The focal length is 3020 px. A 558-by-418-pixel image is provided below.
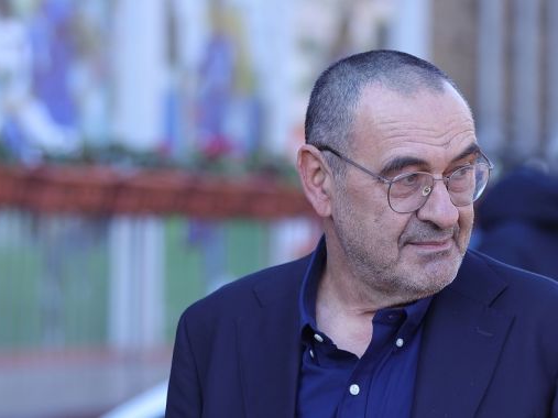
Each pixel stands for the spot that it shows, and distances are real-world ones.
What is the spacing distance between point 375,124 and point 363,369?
41cm

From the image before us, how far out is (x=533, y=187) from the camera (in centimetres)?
843

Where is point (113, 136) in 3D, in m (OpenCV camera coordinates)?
(-1.26, -0.55, 22.99)

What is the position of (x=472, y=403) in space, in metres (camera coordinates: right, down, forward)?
(0.31, 0.31, 4.86)

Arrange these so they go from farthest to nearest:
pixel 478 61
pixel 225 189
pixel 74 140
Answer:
pixel 478 61, pixel 74 140, pixel 225 189

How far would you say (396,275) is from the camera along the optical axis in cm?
506

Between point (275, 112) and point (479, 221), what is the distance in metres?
17.6

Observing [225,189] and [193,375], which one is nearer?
[193,375]

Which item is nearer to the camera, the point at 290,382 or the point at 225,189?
the point at 290,382

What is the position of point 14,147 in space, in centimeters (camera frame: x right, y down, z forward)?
(-140, -32, 1594)

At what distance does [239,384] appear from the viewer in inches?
207

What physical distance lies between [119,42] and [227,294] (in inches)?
709

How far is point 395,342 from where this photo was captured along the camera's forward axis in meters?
5.11

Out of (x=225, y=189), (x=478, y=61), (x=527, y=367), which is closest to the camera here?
(x=527, y=367)

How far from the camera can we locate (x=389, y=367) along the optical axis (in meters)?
5.09

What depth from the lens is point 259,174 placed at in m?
19.1

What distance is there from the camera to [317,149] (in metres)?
5.39

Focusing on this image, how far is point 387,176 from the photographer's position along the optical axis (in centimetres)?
507

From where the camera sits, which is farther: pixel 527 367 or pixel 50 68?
pixel 50 68

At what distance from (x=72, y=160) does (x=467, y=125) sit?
37.7 ft

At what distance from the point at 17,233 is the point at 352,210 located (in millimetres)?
11549

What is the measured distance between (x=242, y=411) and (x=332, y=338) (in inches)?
9.1

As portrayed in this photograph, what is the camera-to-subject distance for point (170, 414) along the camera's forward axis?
544cm
